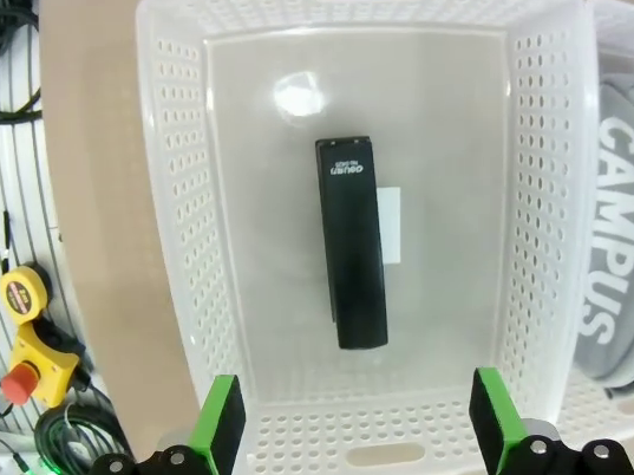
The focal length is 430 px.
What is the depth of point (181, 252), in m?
0.201
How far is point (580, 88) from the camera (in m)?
0.183
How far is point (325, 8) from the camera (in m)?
0.199
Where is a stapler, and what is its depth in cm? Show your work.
Pixel: (351, 241)
Endpoints: (343, 137), (362, 349)
Size in the image = sqrt((362 - 343)**2 + (349 - 137)**2) = 213 px
Physical size ~ 11.5 cm
Depth = focal length * physical size / size in the image = 430 * 11.5 / 213 = 23.2 cm
